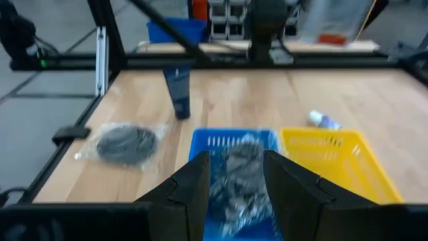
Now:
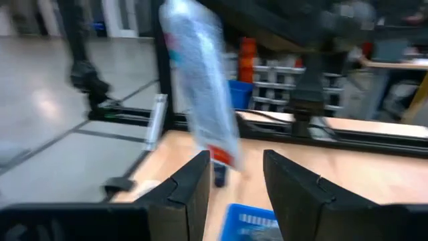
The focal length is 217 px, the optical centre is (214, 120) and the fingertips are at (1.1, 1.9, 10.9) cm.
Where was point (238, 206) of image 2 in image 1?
[204, 129]
